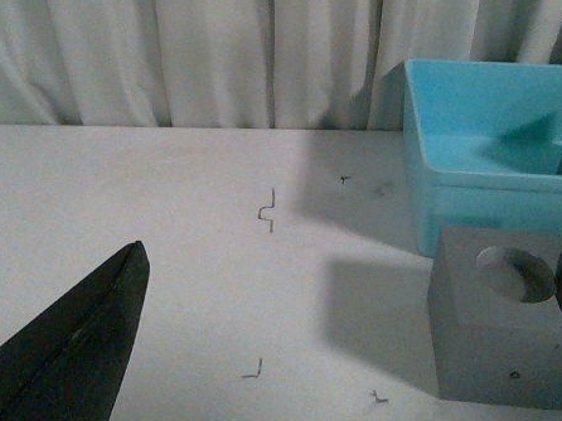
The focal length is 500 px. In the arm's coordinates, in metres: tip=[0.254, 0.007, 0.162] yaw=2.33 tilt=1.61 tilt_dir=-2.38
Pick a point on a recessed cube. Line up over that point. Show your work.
Recessed cube: pixel (504, 349)
Spot straight below the gripper: below the picture
Gap right in the picture ≈ 0.127 m
Gap up in the picture ≈ 0.136 m
Picture right, in the arm's axes = (cos(yaw), sin(yaw)) = (cos(2.33), sin(2.33)) = (-0.688, 0.725)
Picture up, in the arm's axes = (-sin(yaw), cos(yaw)) = (-0.725, -0.688)
Move = gap right × picture right + gap up × picture up = 0.127 × (-0.688, 0.725) + 0.136 × (-0.725, -0.688) = (-0.186, -0.001) m
Goal = tip + move = (0.254, 0.007) + (-0.186, -0.001) = (0.068, 0.006) m
Length of the move = √((-0.186)² + (-0.001)²) = 0.186 m
Lined up before the move (within 0.02 m)? 0.186 ≥ 0.02, so no
